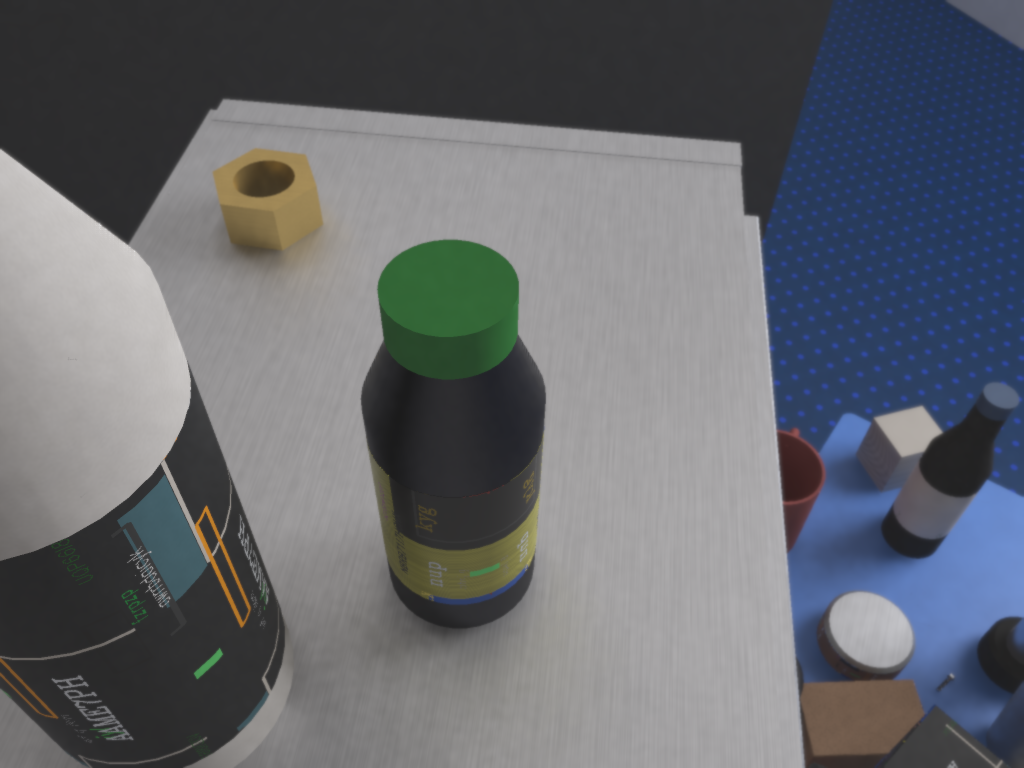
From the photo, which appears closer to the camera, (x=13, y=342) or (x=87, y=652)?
(x=13, y=342)

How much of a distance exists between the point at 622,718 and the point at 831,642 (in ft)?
2.24

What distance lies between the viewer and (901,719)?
763mm

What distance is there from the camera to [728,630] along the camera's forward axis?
26.7 cm

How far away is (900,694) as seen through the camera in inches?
30.61

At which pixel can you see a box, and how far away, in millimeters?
(856, 720), 762 millimeters

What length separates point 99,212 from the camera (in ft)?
2.75

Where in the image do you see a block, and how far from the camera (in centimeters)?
[896,446], 96.7 centimeters

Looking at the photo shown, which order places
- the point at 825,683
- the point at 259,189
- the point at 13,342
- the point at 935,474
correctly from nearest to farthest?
the point at 13,342
the point at 259,189
the point at 825,683
the point at 935,474

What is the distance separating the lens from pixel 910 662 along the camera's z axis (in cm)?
88.0

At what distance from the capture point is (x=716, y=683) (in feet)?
0.84

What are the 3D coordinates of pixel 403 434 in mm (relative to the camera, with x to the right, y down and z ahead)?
(-24, 11, 204)

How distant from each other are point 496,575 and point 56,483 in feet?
0.43

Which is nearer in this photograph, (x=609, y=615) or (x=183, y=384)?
(x=183, y=384)

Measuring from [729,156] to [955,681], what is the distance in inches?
26.62

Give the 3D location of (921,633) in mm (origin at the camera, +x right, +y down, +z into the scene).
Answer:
(405, 247, 900)

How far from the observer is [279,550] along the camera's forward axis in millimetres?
282

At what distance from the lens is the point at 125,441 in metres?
0.15

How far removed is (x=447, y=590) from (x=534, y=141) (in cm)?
24.6
